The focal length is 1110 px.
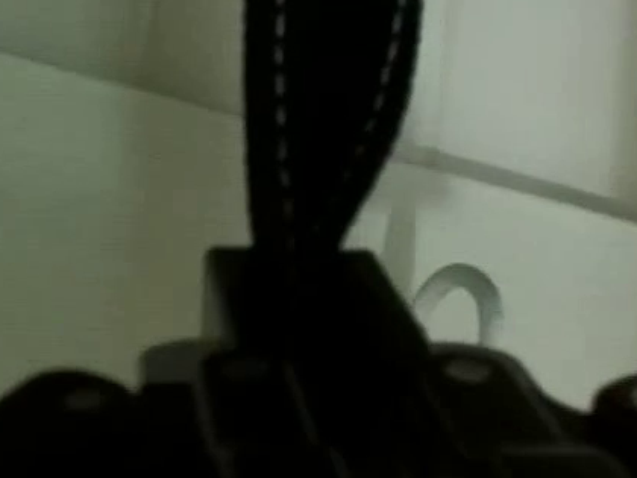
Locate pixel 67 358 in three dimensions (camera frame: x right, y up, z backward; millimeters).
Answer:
(-58, -28, -253)

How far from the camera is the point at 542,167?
1.121 ft

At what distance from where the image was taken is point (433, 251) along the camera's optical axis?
0.984ft

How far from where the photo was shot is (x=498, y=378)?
0.134 meters

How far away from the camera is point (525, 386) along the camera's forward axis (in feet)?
0.438

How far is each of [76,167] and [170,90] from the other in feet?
0.152

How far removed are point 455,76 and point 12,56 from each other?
130 mm

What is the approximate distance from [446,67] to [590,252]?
0.067 meters

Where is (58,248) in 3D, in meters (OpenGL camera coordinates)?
(-0.061, -0.002, -0.258)

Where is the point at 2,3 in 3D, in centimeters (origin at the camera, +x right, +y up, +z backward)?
(-8.4, 6.3, -28.7)

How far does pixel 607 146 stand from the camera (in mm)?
352

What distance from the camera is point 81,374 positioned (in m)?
0.120

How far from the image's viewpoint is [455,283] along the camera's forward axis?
0.980 feet

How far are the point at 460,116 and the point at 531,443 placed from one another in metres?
0.228

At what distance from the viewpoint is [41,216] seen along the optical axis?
25.8 cm

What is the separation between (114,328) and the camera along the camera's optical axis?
259mm

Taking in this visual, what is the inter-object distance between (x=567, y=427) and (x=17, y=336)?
5.97 inches

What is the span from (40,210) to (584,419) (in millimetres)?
159
